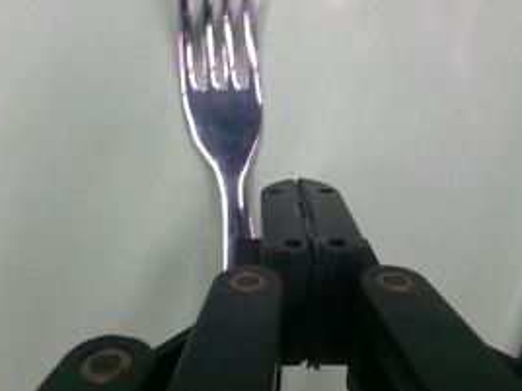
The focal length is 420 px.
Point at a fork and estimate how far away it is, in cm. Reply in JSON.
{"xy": [219, 69], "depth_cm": 13.2}
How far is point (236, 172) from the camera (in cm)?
13.2
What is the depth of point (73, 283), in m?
0.123
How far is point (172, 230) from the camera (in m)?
0.128
